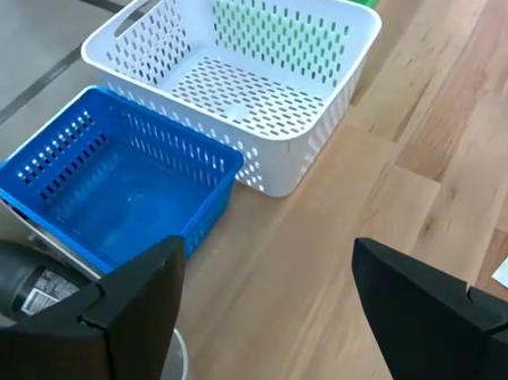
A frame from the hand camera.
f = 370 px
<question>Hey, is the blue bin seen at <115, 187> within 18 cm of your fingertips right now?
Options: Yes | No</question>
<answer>No</answer>
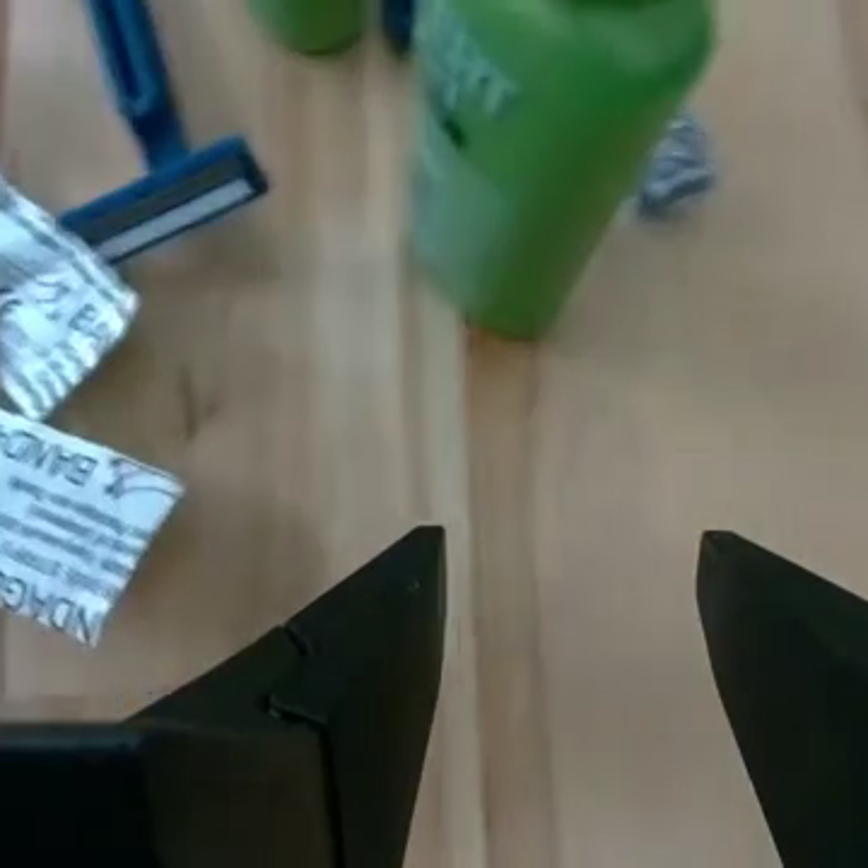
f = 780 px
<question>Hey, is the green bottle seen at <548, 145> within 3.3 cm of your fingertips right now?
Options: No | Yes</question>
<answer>No</answer>
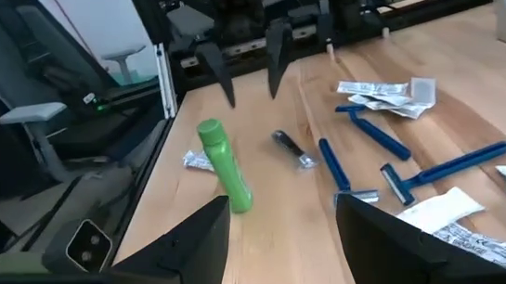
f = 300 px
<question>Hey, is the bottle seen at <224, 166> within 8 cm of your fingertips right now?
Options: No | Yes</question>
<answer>No</answer>
